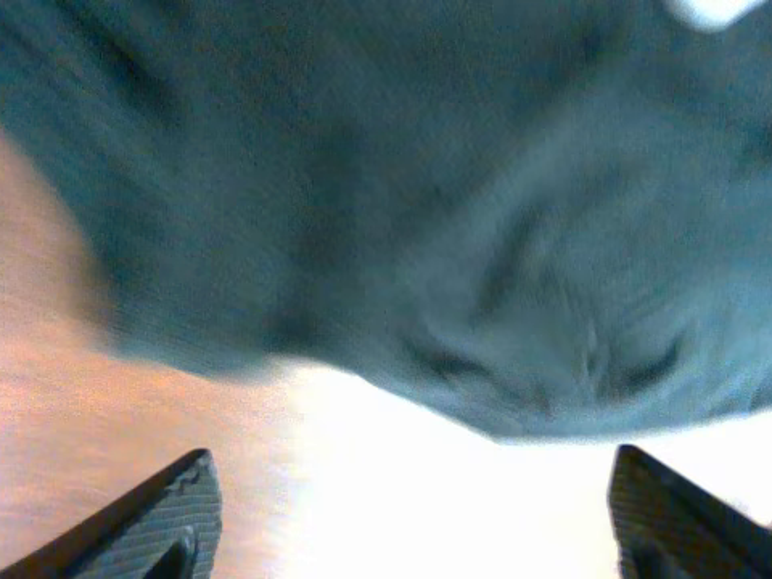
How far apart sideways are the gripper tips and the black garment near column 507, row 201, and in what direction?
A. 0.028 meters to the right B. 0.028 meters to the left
A
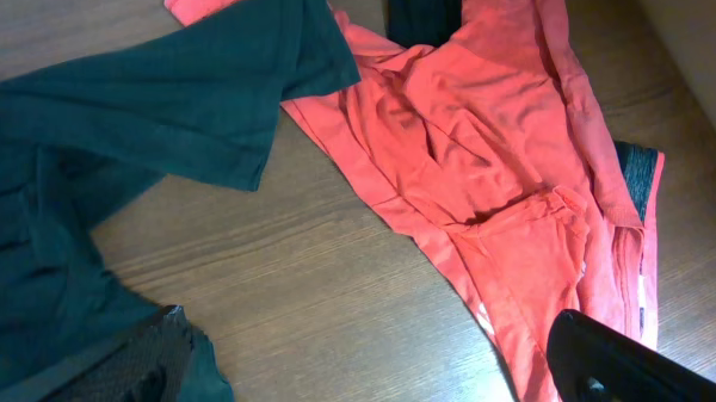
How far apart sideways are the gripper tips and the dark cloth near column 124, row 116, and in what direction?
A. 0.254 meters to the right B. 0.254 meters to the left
B
